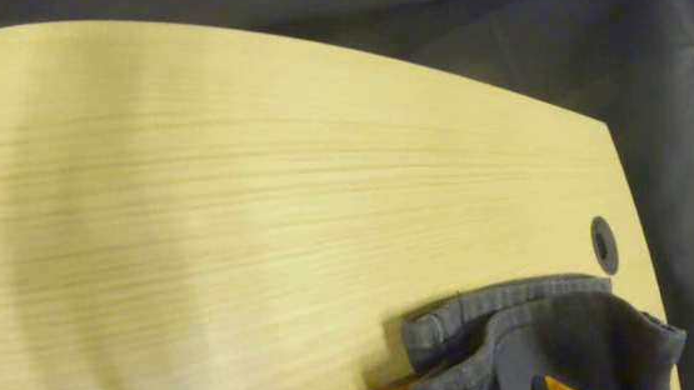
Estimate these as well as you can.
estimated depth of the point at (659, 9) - 56.4 cm.
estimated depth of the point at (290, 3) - 71.2 cm.
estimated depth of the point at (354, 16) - 82.0 cm.
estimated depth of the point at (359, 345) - 14.8 cm.
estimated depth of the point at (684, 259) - 51.3 cm.
